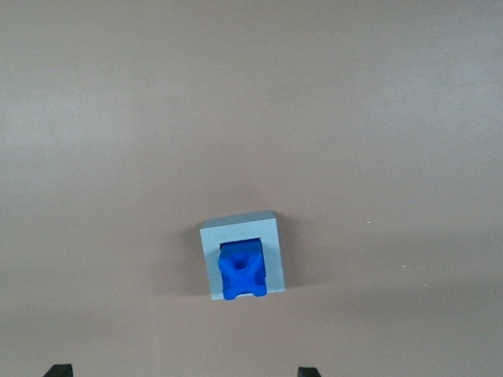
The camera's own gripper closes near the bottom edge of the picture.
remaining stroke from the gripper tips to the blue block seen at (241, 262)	25 centimeters
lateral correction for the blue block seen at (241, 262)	Right
